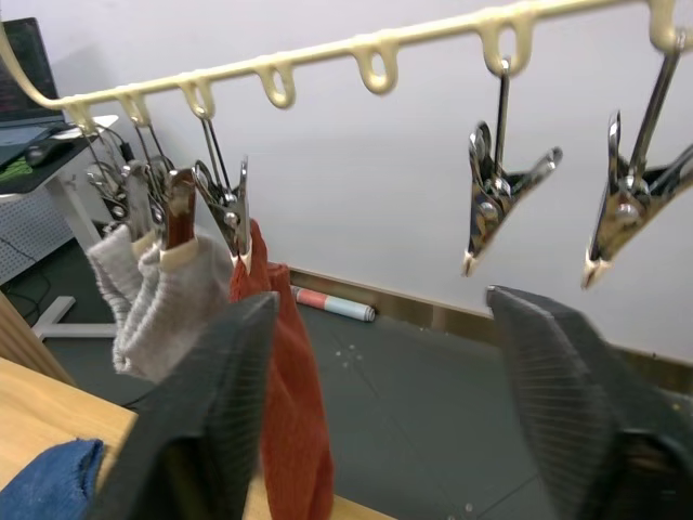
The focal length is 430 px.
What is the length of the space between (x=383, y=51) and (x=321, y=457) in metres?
0.218

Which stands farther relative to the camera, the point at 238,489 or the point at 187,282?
the point at 187,282

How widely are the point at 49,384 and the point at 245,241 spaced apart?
11.69 inches

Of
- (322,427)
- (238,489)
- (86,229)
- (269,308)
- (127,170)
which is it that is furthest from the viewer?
(86,229)

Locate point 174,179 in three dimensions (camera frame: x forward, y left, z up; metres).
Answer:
(0.176, 0.072, 0.033)

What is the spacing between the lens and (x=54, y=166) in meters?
0.869

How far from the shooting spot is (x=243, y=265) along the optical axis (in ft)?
0.664

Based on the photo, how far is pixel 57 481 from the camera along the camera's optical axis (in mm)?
290

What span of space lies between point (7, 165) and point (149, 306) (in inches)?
37.10

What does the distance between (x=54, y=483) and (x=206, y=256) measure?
0.222 metres

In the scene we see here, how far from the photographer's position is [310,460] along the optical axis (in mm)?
237

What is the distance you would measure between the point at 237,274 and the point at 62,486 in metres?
0.223

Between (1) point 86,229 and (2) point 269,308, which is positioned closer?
(2) point 269,308

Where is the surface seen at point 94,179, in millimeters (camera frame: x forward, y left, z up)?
(199, 120, 38)

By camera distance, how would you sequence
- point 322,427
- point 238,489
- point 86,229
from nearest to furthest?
point 238,489 < point 322,427 < point 86,229

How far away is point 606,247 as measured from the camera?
16.2 centimetres

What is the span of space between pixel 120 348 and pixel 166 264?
6.1cm

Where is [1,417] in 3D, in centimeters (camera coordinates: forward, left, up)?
(34.3, 28.4, -13.0)

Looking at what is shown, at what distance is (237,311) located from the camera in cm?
9.2

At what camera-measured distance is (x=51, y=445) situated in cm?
31.9

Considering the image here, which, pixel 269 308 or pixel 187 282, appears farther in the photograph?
pixel 187 282

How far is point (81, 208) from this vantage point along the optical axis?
1.004 meters

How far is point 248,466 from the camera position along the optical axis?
78mm
